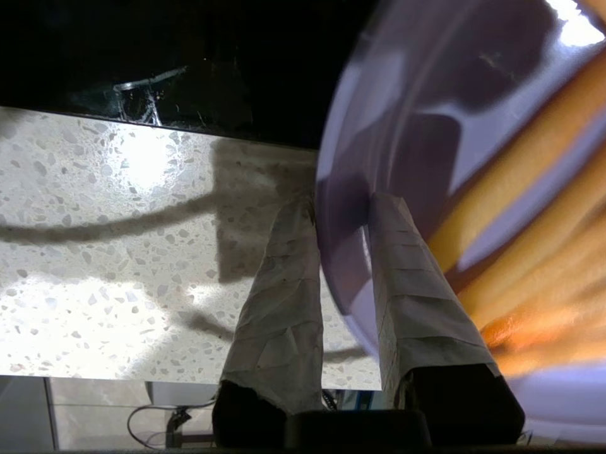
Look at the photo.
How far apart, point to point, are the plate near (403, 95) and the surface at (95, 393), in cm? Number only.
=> 133.1
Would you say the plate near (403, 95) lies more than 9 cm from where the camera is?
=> yes
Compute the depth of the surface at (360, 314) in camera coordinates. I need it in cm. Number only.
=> 13.8
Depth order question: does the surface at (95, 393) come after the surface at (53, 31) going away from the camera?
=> yes
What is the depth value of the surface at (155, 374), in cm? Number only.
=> 15.5
